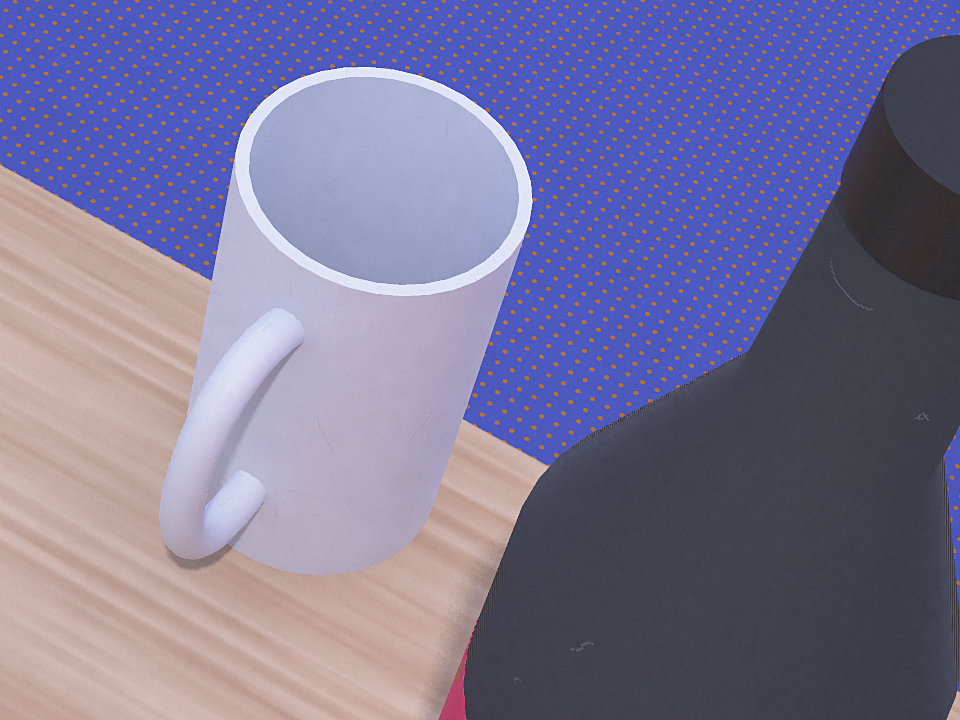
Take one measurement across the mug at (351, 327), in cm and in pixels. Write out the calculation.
Actual size: about 6.4 cm
Edge pixels: (209, 296), (483, 356)
Size in pixels = sqrt((483 - 209)^2 + (356 - 296)^2) = 280 px
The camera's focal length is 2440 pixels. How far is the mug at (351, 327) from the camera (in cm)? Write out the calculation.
Depth = focal length * actual size / size in pixels = 2440 * 6.4 / 280 = 55.8 cm
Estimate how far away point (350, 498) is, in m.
0.576
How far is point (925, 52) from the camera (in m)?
0.310
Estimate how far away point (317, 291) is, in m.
0.518
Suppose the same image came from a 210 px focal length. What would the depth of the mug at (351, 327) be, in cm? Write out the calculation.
Depth = focal length * actual size / size in pixels = 210 * 6.4 / 280 = 4.8 cm
